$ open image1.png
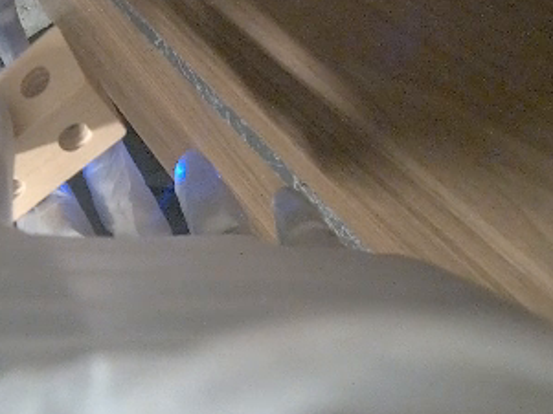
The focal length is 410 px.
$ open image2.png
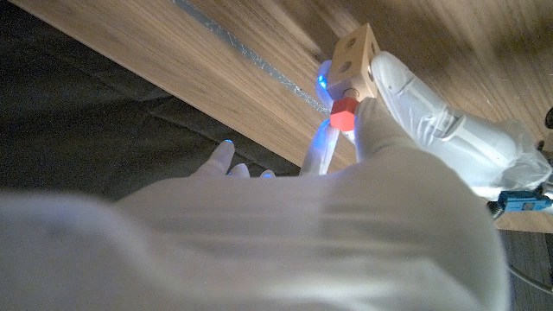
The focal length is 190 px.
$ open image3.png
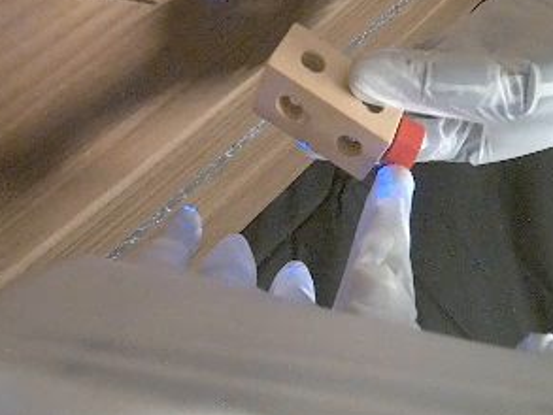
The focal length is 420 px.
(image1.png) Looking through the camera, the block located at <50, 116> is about 104 millimeters away.
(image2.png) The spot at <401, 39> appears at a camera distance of 216 millimeters.
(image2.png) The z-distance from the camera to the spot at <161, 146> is 435 millimeters.
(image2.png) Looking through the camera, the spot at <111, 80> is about 402 millimeters away.
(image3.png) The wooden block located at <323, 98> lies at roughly 175 millimeters from the camera.
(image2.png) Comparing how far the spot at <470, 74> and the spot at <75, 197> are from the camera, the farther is the spot at <75, 197>.
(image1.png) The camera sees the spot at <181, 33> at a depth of 266 millimeters.
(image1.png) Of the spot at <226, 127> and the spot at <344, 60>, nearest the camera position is the spot at <344, 60>.
